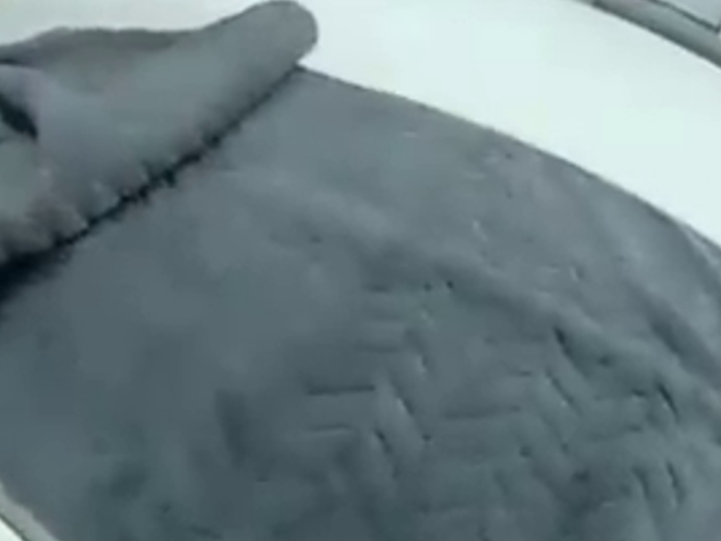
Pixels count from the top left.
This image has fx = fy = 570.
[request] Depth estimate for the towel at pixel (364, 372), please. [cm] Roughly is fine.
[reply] 19
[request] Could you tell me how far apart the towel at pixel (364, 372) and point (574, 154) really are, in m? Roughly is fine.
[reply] 0.25
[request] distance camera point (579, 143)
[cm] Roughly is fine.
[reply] 38
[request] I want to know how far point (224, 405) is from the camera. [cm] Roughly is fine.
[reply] 17
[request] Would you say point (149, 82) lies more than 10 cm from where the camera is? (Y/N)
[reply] Y
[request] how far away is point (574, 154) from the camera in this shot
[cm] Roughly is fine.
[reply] 36
